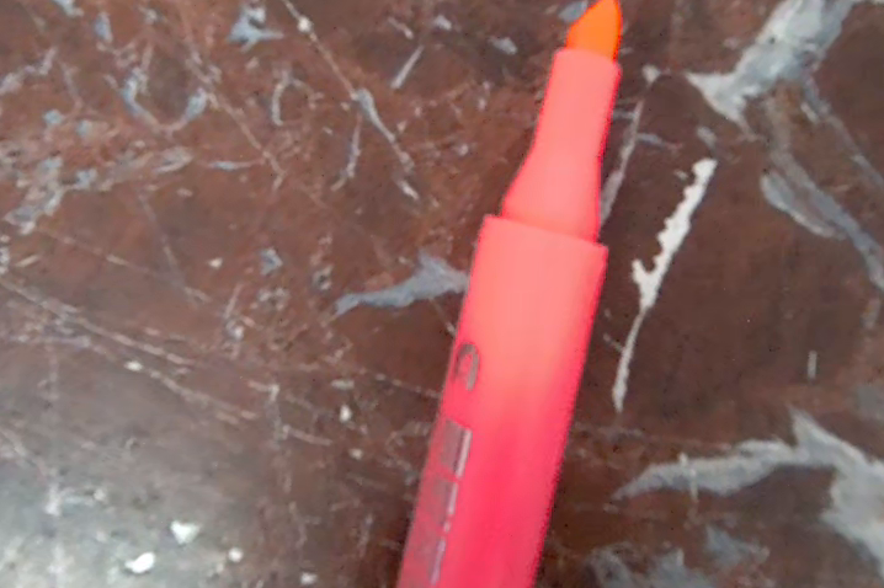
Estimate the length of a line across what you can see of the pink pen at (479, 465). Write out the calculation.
Real size ≈ 1.5 cm
Edges: (428, 454), (556, 483)
Apparent size = √((556 - 428)² + (483 - 454)²) = 131 px
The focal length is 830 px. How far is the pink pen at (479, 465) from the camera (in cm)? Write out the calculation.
Depth = focal length × real size / apparent size = 830 × 1.5 / 131 = 9.5 cm
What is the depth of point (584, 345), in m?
0.093
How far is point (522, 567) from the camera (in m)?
0.089
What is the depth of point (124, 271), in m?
0.101
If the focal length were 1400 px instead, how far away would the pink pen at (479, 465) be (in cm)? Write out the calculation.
Depth = focal length × real size / apparent size = 1400 × 1.5 / 131 = 16.0 cm
